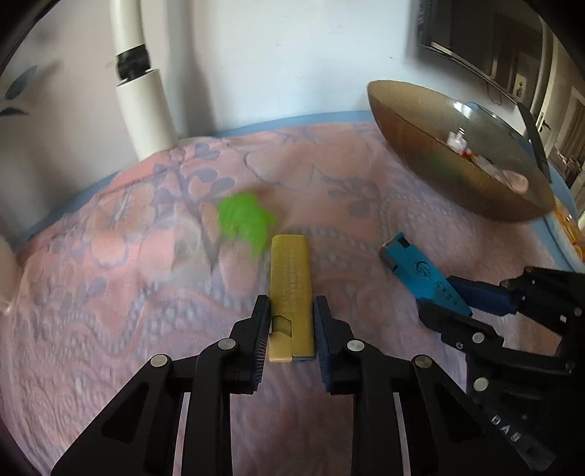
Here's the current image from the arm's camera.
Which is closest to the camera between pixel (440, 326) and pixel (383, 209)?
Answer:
Pixel (440, 326)
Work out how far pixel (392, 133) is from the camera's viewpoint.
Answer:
About 16.7 centimetres
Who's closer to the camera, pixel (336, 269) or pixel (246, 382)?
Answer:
Pixel (246, 382)
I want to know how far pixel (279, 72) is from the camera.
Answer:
About 24.3 centimetres
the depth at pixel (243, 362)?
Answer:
About 7.1 centimetres
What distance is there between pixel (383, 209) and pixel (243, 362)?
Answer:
About 15.5 centimetres
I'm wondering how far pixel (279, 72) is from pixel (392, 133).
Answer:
About 19.0 centimetres
